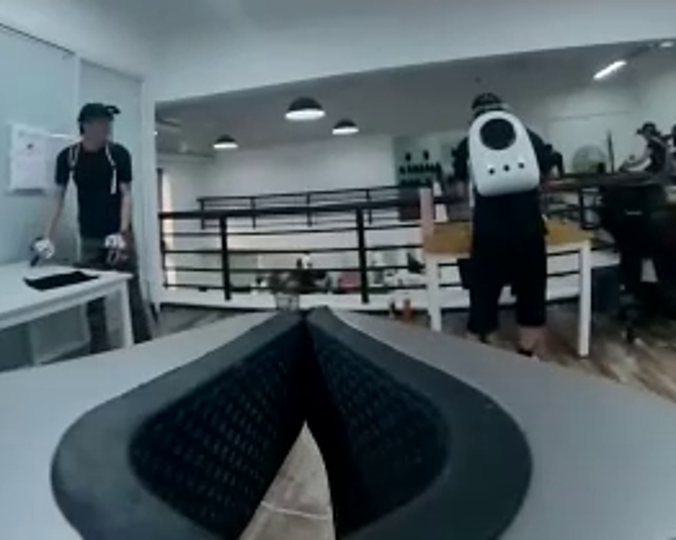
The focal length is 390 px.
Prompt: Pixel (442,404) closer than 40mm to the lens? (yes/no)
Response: no

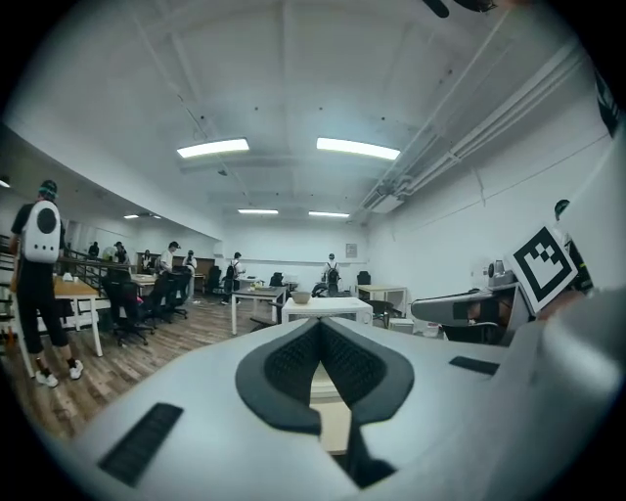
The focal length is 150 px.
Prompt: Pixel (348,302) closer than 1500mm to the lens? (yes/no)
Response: yes

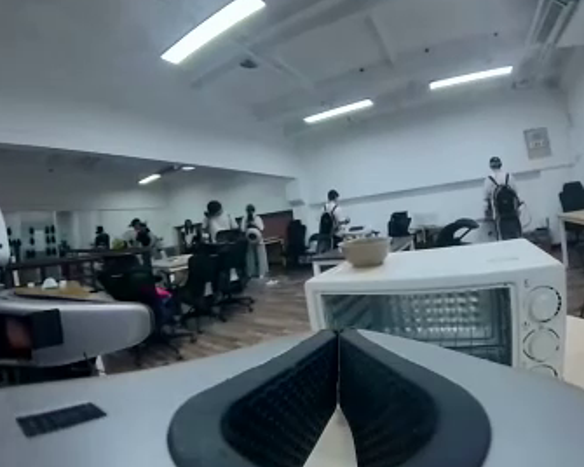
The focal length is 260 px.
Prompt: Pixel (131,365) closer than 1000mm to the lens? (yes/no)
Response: no

